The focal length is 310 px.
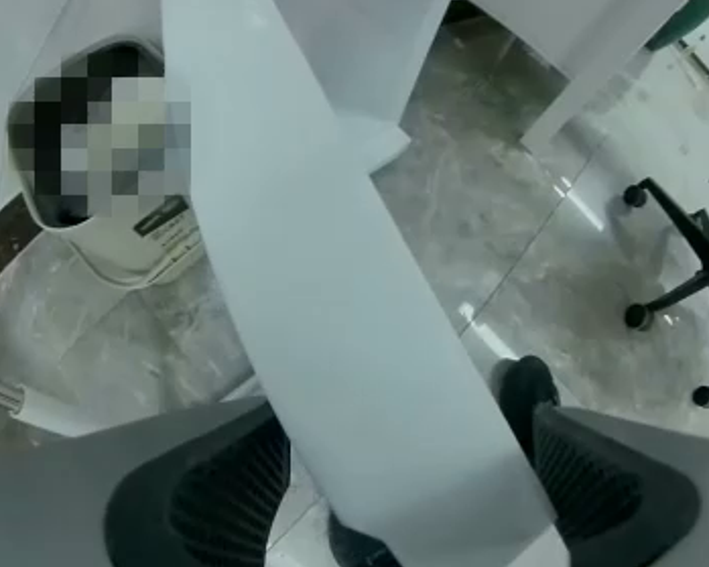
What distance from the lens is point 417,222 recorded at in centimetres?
52.8

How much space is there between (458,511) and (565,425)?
0.034 meters

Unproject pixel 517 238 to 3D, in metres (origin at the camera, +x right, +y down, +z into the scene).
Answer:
(0.323, -0.089, 0.552)

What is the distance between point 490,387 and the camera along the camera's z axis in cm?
46.3

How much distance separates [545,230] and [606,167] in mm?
419

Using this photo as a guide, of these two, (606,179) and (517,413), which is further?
(606,179)

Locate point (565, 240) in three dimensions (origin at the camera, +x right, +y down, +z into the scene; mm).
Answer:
(463, -93, 571)

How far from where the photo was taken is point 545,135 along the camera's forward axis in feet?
1.885

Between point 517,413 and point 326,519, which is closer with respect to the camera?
point 326,519

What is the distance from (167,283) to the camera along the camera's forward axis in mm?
445

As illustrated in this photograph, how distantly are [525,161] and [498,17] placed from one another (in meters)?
0.341

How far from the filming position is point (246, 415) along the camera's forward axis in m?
0.074

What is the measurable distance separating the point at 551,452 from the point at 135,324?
1.709ft

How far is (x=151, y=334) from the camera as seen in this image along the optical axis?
1.395ft

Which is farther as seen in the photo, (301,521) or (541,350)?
(541,350)

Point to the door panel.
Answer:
(358, 324)

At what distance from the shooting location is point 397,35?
334mm

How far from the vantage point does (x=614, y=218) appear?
0.624 metres
